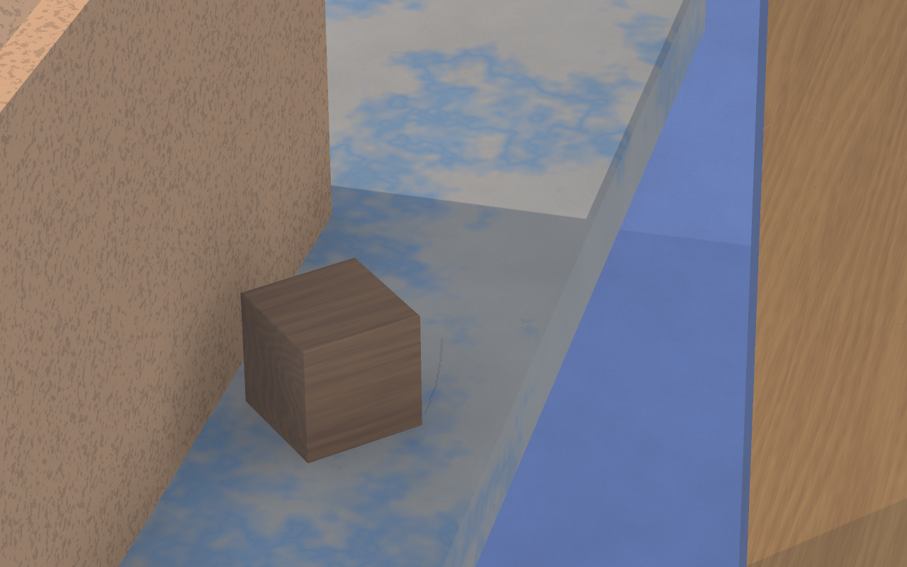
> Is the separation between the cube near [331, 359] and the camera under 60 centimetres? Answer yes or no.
no
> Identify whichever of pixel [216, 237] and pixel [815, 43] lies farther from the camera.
pixel [815, 43]
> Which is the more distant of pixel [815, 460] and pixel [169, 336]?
pixel [815, 460]
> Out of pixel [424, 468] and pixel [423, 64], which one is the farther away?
pixel [423, 64]
